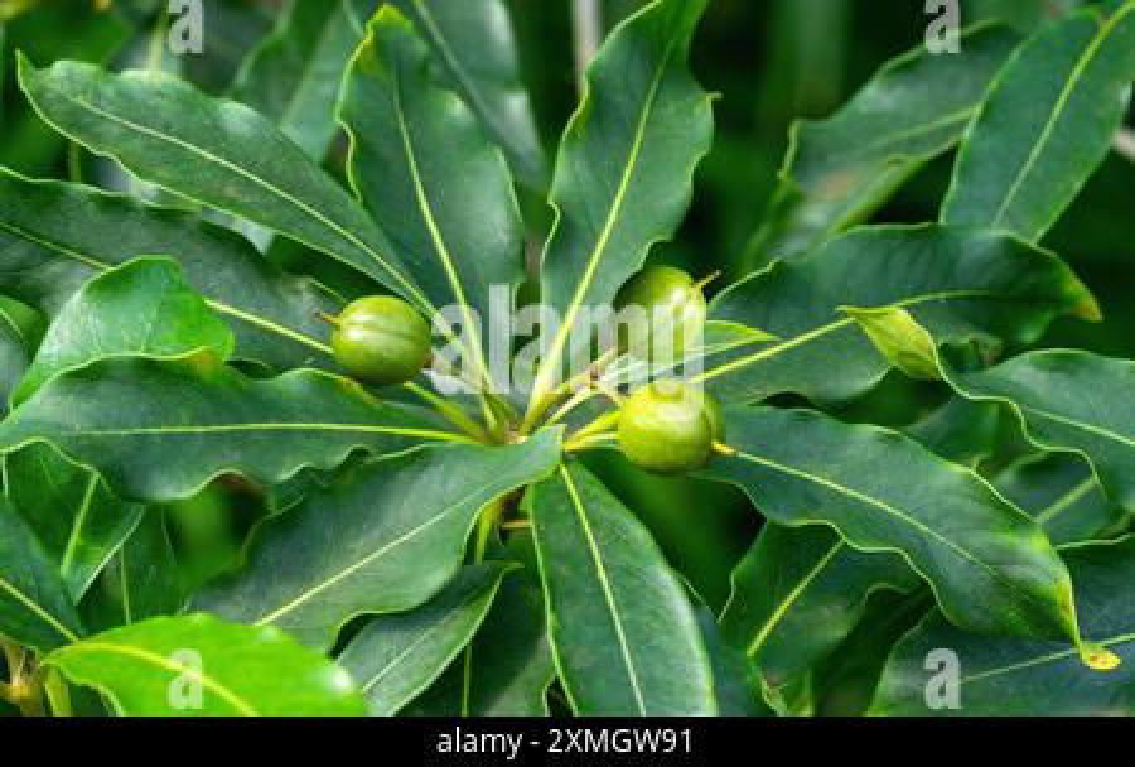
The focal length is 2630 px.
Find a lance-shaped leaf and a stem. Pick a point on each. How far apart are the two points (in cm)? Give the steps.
Lance-shaped leaf: at (213, 160), depth ≈ 37.9 cm
Stem: at (450, 412), depth ≈ 38.1 cm
Offset in the image plane ≈ 5.0 cm
Depth offset = 38.1 - 37.9 = 0.2 cm
Total distance = √(offset in the image plane² + depth offset²) = √(5.0² + 0.2²) = 5.0 cm
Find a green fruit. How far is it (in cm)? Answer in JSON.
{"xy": [382, 341], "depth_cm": 36.4}
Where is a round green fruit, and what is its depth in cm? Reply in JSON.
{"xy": [669, 427], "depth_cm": 34.9}
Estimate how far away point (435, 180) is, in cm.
39.7
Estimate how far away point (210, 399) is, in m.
0.351
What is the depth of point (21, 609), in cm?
35.3
